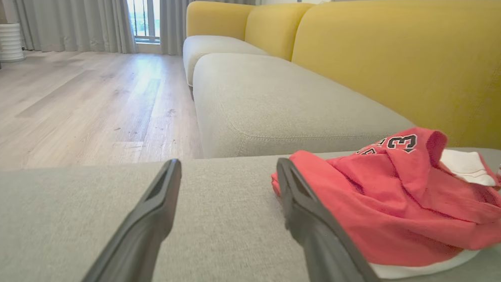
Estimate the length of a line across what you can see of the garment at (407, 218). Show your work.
True size ≈ 13.0 cm
Endpoints: (391, 135), (417, 267)
Apparent size = √((417 − 391)² + (267 − 135)²) = 135 px
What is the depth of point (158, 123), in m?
1.358
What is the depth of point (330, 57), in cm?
115.5
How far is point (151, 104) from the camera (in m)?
1.607
